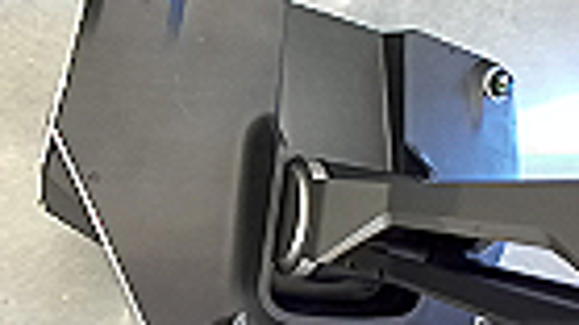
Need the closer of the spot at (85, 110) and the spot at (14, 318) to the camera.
the spot at (85, 110)

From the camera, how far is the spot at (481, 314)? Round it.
8 in

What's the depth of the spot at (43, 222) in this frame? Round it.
26 in

